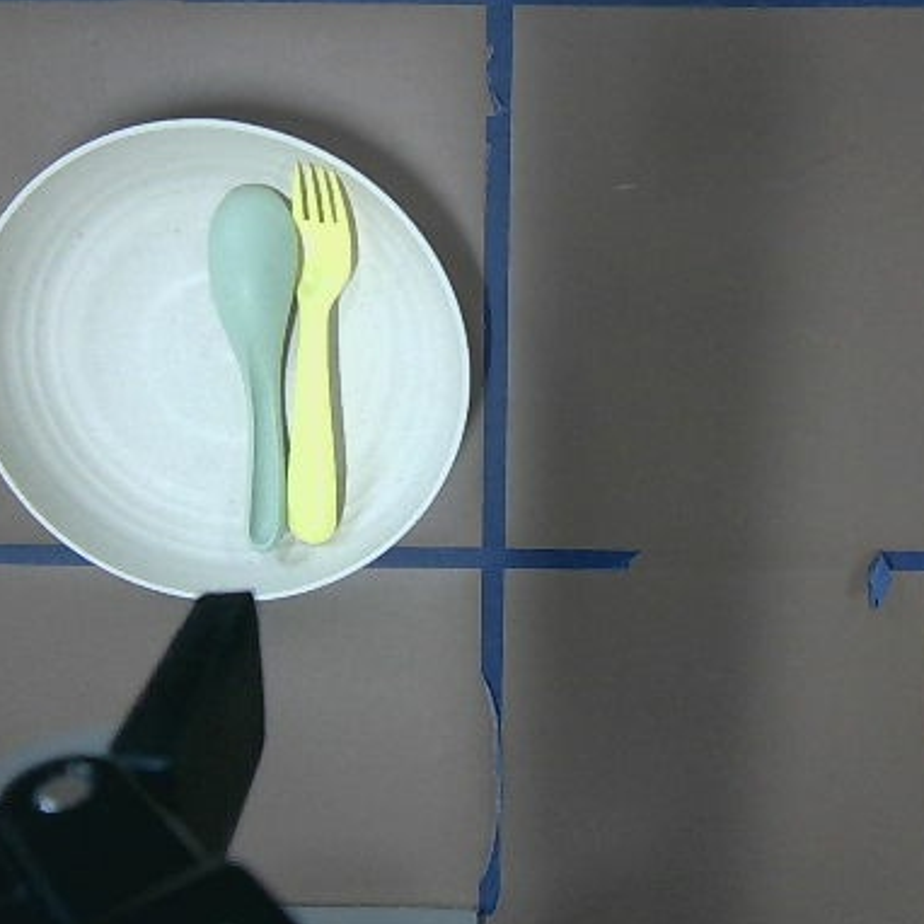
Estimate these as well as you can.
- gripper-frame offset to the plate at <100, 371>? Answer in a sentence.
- It's 19.2 centimetres left, 3.8 centimetres down and 30.9 centimetres forward in the gripper's frame.
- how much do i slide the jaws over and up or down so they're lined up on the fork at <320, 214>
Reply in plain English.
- Needs 9.5 centimetres left and 3.0 centimetres up to point at the fork at <320, 214>.
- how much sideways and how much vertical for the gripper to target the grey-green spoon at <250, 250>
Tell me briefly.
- Go 12.2 centimetres left and 1.6 centimetres up.
